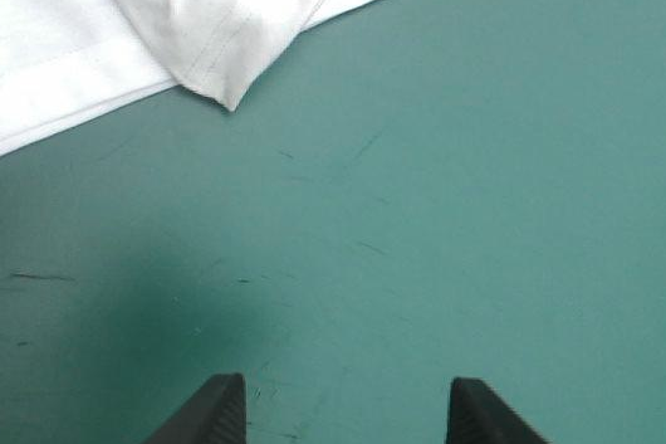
tool-frame move to the white cloth at (38, 59): 11 centimetres left, 6 centimetres up, 14 centimetres forward
